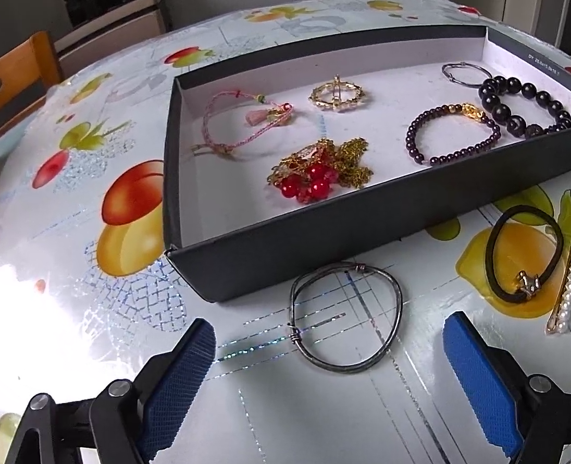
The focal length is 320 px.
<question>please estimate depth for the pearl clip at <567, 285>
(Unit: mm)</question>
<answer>102 millimeters</answer>
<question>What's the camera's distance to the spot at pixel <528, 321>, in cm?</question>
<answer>10.2 centimeters</answer>
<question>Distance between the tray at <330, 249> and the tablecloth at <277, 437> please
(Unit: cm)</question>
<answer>7.6 centimeters</answer>
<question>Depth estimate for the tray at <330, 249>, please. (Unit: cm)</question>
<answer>12.7 centimeters</answer>
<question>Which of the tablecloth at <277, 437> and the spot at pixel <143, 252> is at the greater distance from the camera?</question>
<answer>the spot at pixel <143, 252></answer>
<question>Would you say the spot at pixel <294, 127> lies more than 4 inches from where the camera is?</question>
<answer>yes</answer>
